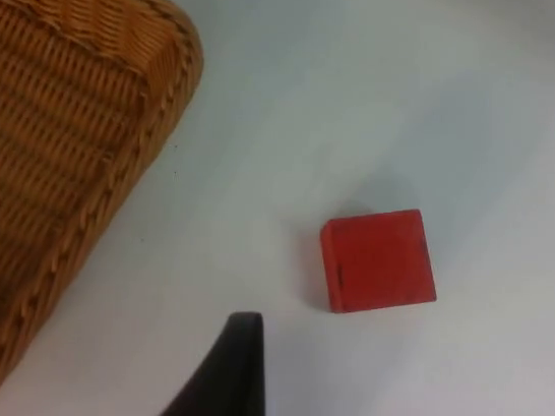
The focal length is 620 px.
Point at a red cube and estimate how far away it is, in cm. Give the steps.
Pixel: (375, 253)
Edge pixels: (371, 215), (383, 308)
Size in the image = √((383 - 371)² + (308 - 215)²) = 94 px
Real size ≈ 4.8 cm
Distance from the camera = focal length × real size / size in the image = 620 × 4.8 / 94 = 31.7 cm
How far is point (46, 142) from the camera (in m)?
0.364
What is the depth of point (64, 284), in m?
0.300
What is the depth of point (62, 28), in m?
0.377
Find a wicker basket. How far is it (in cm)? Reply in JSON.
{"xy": [77, 62], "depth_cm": 37.5}
